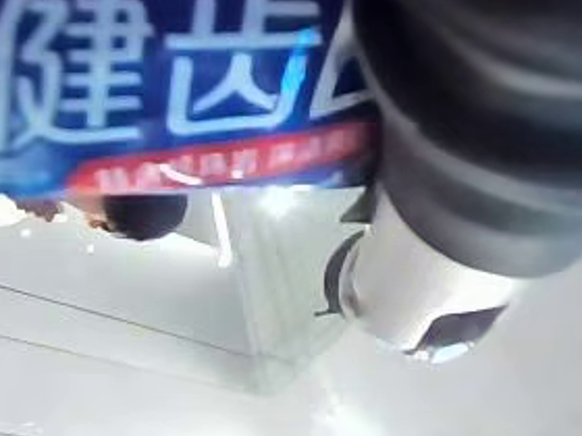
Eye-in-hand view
| nearer of pixel (327, 104) and pixel (402, 28) | Pixel (402, 28). |
| nearer of pixel (528, 63) and pixel (510, 208) | Pixel (528, 63). |
| pixel (531, 75) distance from lens | 0.078 m. |
| camera depth of pixel (368, 71) | 0.093 m. |
